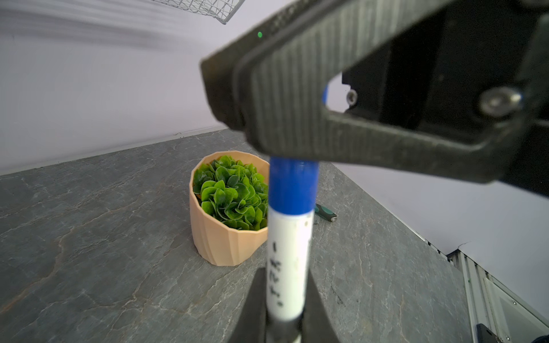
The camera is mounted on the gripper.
Q: Say the depth of point (188,109). [centimetres] No need to be exact. Format: JSON
A: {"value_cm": 46}
Q: Relative to the camera, is point (70,227) nearer than point (68,285)? Format: JSON
A: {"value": false}
Q: How far off is point (151,111) from whoever took this picture (centimetres)? No need to be exact. Format: JSON
A: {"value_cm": 40}
Q: Estimate how far from the lens point (172,207) is. [centimetres] No need to be exact. Format: JSON
A: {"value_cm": 33}
Q: From the camera, how far is point (151,297) (centimetres)? No need to be exact. Format: JSON
A: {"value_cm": 24}
